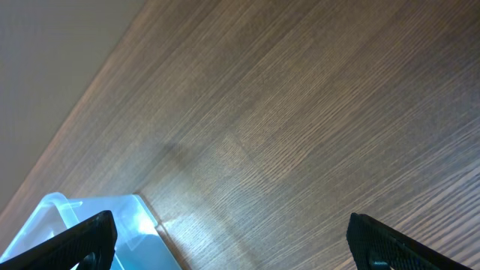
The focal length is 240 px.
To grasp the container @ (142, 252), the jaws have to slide left.
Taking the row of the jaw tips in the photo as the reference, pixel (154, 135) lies above it.
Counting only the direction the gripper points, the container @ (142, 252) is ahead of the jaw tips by 16.9 centimeters.
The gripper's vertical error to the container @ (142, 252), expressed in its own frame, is 22.4 centimeters down.
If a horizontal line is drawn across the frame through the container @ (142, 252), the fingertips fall above it.
